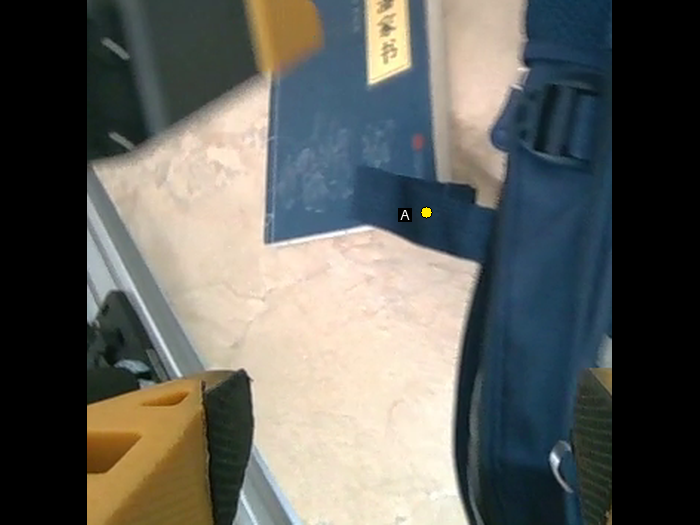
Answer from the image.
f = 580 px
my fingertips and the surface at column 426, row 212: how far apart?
154 mm

